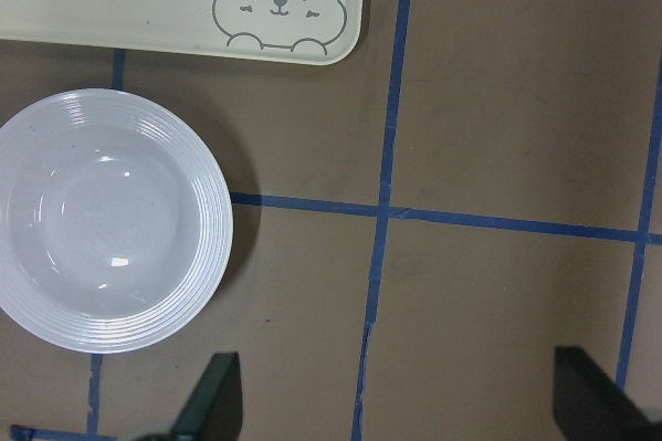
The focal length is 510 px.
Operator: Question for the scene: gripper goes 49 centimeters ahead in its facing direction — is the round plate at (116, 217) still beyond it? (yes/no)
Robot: No.
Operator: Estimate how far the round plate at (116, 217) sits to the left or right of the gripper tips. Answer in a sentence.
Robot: Measured sideways from the fingers, the position of the round plate at (116, 217) is 8.9 inches to the left.
